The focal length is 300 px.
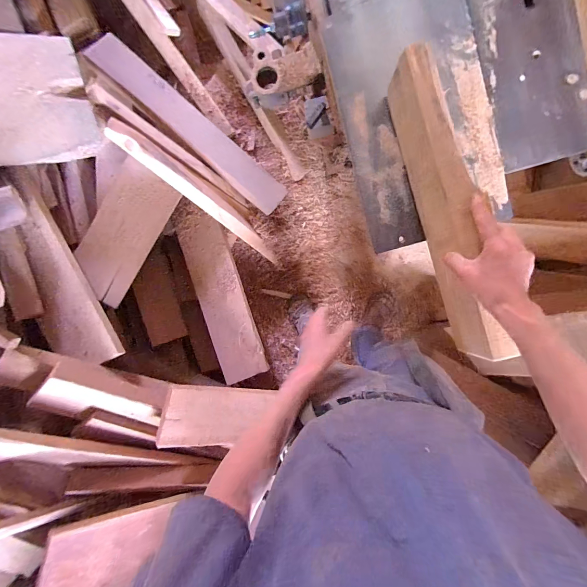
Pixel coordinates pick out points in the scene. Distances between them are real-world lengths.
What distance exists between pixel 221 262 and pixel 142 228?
0.296 m

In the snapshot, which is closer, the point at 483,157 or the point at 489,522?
the point at 489,522

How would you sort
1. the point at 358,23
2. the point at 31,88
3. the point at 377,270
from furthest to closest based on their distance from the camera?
the point at 377,270 > the point at 31,88 > the point at 358,23

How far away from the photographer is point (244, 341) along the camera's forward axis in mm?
1146

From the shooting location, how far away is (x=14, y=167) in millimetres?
861

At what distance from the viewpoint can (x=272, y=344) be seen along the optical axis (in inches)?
52.96

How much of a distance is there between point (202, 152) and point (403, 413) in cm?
105.4

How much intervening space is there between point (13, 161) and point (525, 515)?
1.256 meters

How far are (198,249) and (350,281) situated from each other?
64.5cm

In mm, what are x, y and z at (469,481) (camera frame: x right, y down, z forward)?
(171, 183, 293)

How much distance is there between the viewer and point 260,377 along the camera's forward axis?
4.408 ft

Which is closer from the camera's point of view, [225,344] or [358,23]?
[358,23]

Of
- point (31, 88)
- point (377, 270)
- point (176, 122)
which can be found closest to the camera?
point (31, 88)

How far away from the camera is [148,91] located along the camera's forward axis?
984 millimetres

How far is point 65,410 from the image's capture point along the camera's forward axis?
860 millimetres

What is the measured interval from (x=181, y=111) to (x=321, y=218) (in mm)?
619

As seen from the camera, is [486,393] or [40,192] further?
[486,393]

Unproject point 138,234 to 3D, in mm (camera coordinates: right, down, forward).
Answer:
(-546, -206, 1063)

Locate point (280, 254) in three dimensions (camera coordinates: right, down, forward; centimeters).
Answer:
(-5.4, -15.7, 121.8)

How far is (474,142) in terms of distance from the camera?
56.9 cm

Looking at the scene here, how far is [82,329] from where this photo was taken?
0.910 metres

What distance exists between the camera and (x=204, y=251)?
3.832 feet

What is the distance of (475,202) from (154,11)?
4.135ft
